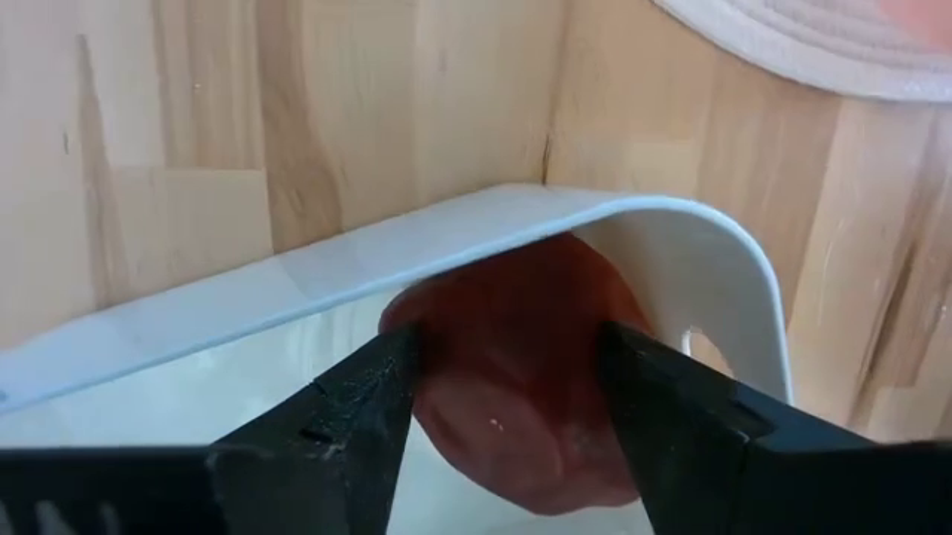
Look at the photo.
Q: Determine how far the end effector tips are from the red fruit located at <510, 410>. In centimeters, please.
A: Roughly 1.4 cm.
